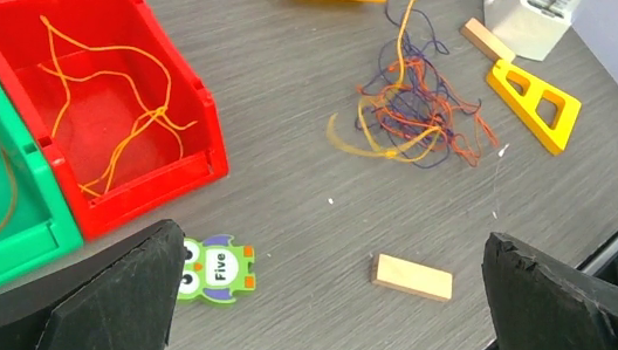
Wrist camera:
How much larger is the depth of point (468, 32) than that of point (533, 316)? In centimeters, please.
52.7

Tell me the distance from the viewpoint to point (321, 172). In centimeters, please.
48.4

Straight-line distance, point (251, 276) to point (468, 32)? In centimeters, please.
43.2

